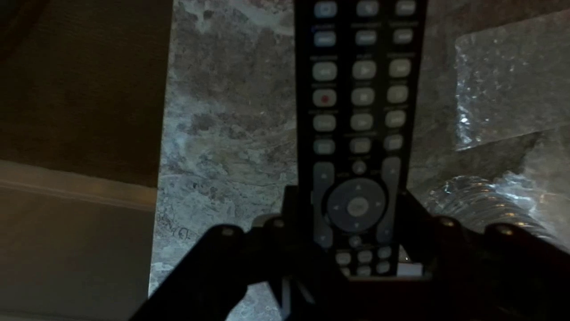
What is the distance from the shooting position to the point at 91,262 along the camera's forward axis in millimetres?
666

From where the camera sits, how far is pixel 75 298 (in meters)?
0.586

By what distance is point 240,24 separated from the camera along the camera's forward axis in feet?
0.673

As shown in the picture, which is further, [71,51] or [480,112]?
[71,51]

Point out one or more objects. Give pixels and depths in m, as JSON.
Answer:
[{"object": "black remote control", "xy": [363, 109], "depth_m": 0.126}, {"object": "mottled stone-look table", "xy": [226, 129], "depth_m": 0.238}]

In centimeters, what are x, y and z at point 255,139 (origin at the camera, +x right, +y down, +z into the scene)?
(-2.3, -1.7, 24.3)

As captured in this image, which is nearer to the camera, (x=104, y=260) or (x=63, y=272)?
(x=63, y=272)

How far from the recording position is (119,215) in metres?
0.809

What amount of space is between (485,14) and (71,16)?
0.798m

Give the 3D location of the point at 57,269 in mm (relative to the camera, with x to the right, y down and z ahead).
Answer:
(-447, 208, 635)

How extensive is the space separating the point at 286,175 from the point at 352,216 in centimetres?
12.0

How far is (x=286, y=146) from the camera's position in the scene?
0.809ft

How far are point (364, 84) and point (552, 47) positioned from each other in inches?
7.08

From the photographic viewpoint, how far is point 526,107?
232 millimetres

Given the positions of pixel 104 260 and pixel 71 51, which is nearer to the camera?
pixel 104 260

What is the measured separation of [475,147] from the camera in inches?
9.87

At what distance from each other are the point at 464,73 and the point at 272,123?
135mm

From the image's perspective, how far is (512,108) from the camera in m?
0.232
